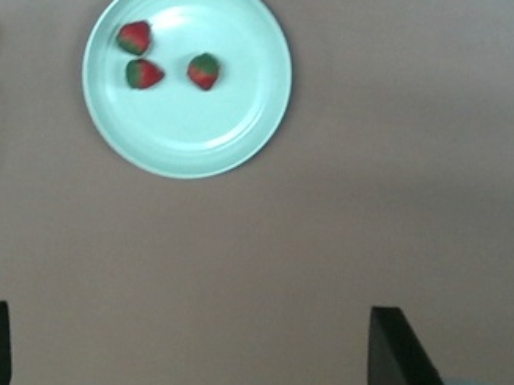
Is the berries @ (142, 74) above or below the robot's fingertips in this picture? above
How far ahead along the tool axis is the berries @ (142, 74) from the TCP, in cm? 42.7 centimetres
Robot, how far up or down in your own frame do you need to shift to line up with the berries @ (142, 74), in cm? 5.9 centimetres up
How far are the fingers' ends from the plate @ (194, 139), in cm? 44.8 centimetres
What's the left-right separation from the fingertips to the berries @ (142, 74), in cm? 7.3 centimetres to the left
